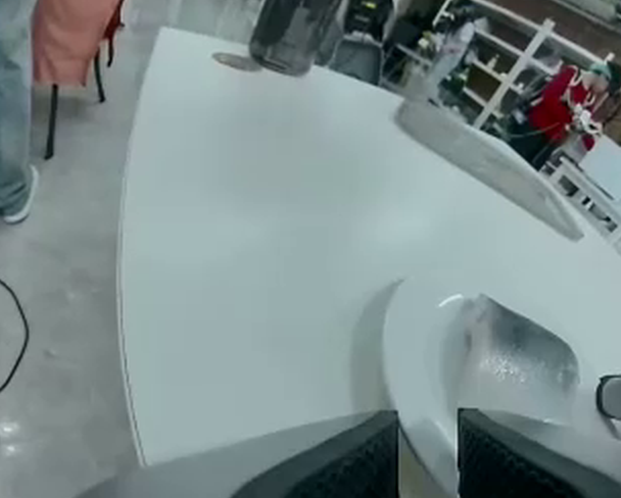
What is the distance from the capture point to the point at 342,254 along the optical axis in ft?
0.586

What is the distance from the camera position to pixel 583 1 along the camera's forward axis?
7.304 feet

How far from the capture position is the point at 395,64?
12.546ft

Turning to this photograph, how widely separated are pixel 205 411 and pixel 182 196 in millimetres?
111

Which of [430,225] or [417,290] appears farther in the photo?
[430,225]

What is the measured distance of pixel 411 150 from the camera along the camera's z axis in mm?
343

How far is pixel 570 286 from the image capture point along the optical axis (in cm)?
24.6

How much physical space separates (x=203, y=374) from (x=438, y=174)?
305mm

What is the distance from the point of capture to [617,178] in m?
1.130

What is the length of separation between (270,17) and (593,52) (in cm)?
460.7

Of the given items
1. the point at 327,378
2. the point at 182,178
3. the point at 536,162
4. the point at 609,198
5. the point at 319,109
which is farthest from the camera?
the point at 536,162

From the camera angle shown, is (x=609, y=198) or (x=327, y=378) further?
(x=609, y=198)

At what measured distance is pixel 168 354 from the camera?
11.2 cm

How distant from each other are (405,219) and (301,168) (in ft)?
0.283

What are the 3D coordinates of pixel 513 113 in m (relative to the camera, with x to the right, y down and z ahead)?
(1.286, -0.951, 1.658)

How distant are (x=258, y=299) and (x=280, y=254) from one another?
0.102 feet

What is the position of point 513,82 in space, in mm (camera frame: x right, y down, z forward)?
(2437, -2238, 3103)

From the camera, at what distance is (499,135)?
5.915 ft

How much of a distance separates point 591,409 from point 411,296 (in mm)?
145

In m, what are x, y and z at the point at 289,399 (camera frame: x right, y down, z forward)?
(-0.010, 0.055, 0.112)

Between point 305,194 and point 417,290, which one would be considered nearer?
point 417,290

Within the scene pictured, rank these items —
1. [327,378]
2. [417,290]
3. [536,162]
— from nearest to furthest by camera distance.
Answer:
[327,378]
[417,290]
[536,162]

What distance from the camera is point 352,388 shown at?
12.1 cm
